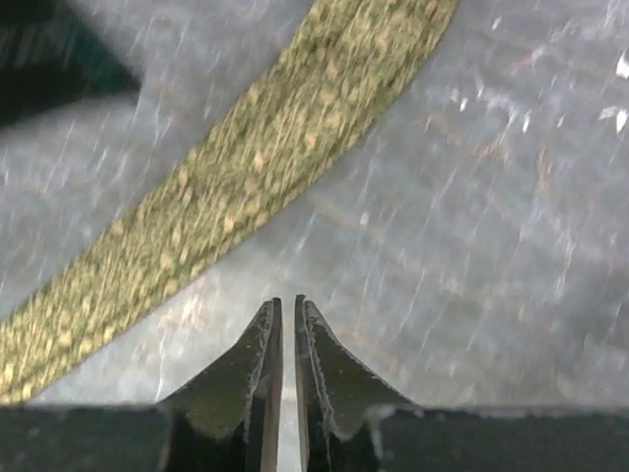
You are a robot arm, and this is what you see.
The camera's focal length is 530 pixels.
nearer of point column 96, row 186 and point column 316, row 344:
point column 316, row 344
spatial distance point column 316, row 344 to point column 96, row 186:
23.3 cm
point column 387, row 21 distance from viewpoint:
26.1 cm
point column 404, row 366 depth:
26.2 cm
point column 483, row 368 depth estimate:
25.6 cm
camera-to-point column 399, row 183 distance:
27.0 cm
